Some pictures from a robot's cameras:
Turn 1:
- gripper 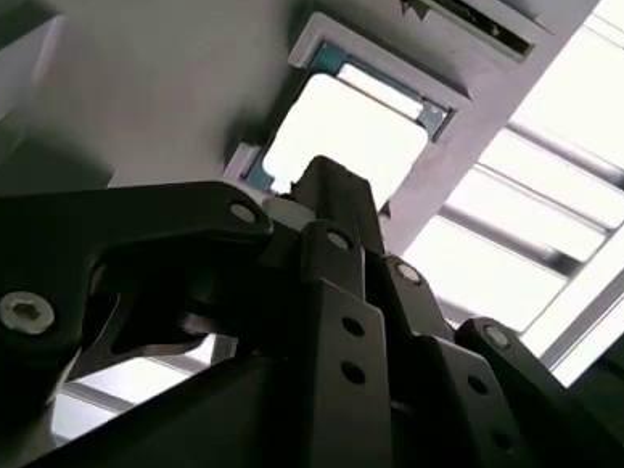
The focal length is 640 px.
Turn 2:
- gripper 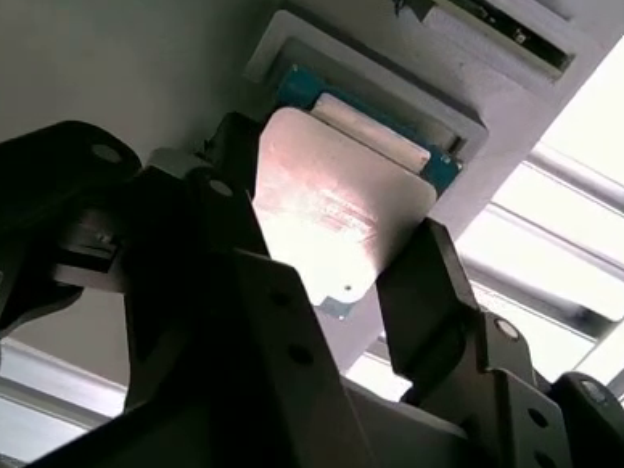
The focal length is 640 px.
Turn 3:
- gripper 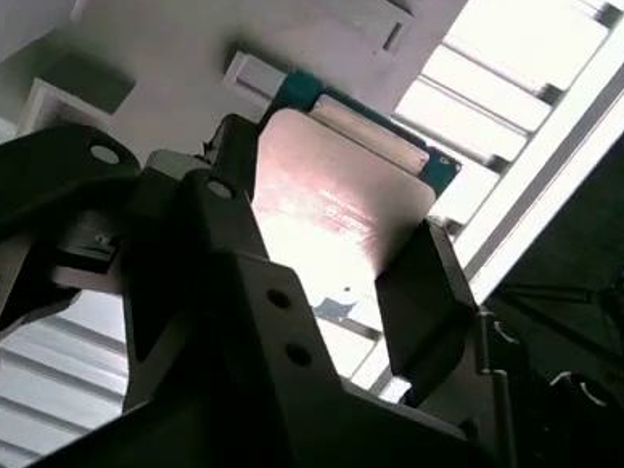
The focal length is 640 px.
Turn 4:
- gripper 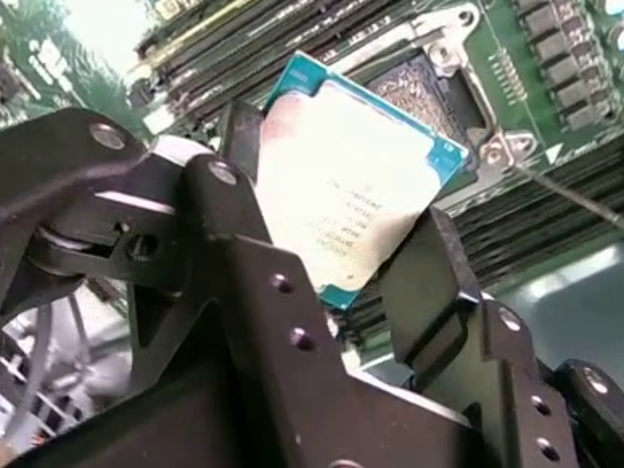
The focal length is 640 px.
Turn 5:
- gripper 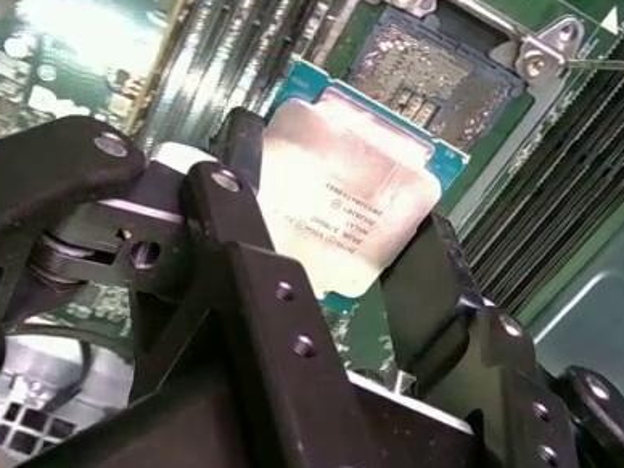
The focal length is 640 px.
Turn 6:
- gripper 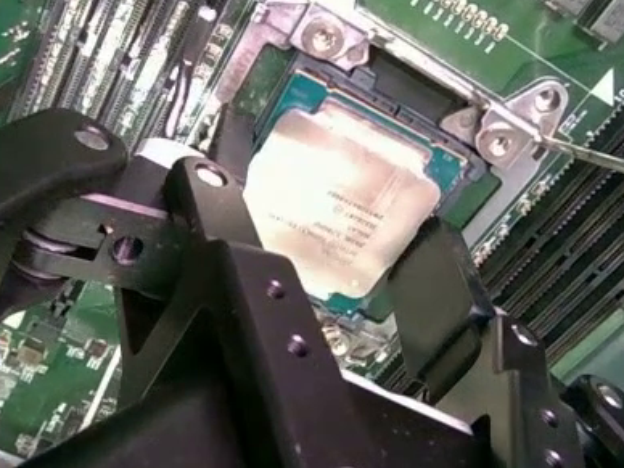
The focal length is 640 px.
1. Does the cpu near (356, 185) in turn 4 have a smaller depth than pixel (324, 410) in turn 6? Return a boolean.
False
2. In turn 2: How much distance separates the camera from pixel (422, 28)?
Around 15.2 centimetres
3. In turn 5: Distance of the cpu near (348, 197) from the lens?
Around 14.6 centimetres
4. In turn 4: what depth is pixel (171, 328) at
Around 9.6 centimetres
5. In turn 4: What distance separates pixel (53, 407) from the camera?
Around 31.4 centimetres
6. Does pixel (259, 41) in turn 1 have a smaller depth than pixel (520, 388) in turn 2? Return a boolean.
False
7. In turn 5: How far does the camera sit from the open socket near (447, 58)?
Around 19.8 centimetres
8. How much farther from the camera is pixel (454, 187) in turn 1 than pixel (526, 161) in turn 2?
5.1 centimetres
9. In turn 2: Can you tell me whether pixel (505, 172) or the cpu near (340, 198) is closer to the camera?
The cpu near (340, 198)
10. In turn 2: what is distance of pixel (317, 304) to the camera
Around 16.1 centimetres
